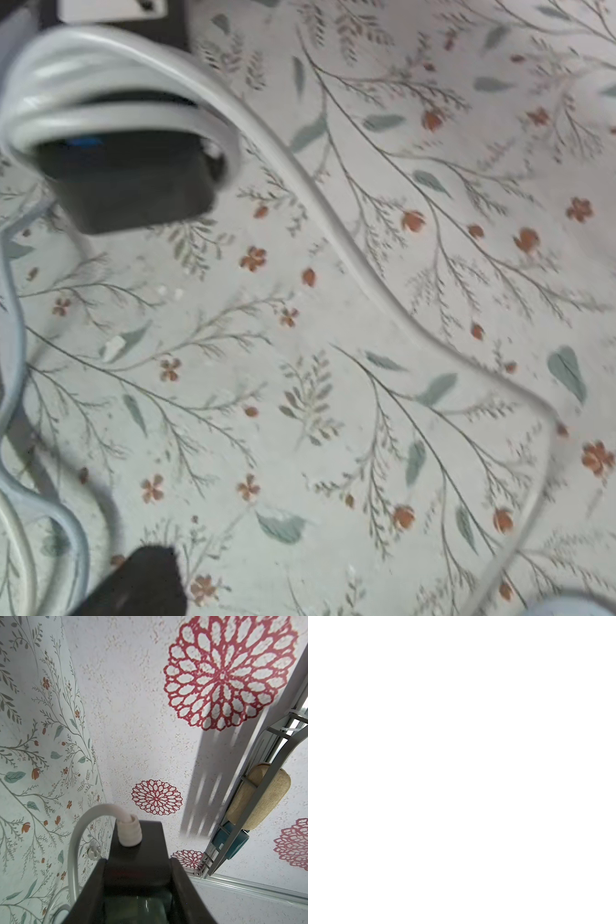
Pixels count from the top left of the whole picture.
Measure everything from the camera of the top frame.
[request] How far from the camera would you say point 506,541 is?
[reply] 32.6 centimeters.
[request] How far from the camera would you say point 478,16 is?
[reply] 43.1 centimeters.
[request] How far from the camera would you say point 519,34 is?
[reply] 41.8 centimeters.
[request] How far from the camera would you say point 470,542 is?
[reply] 33.1 centimeters.
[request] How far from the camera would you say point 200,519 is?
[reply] 37.1 centimeters.
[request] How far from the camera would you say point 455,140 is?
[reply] 40.4 centimeters.
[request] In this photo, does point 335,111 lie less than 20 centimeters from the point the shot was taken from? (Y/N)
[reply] N.
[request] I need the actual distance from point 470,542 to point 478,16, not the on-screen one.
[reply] 34.0 centimeters.
